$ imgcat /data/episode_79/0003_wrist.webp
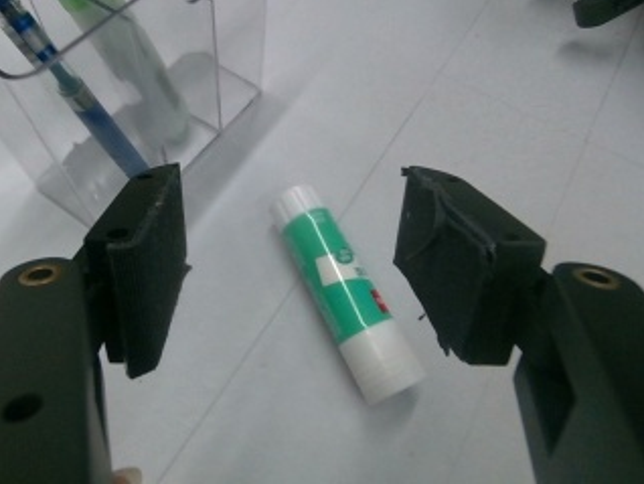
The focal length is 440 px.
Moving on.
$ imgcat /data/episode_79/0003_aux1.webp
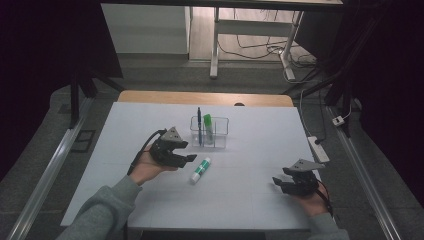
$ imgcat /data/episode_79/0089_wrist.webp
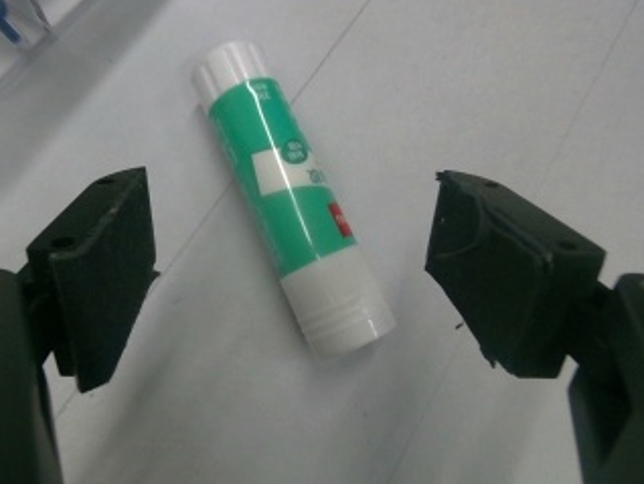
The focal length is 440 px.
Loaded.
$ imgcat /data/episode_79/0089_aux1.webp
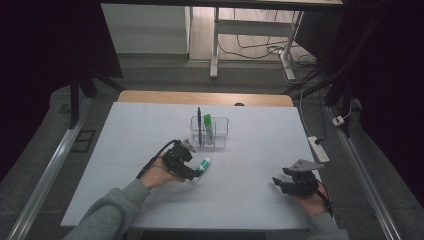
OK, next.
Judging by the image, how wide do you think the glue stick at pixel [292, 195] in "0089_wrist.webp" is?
2.3 centimetres.
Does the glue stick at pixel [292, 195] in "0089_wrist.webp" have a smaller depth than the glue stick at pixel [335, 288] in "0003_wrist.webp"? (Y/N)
Y.
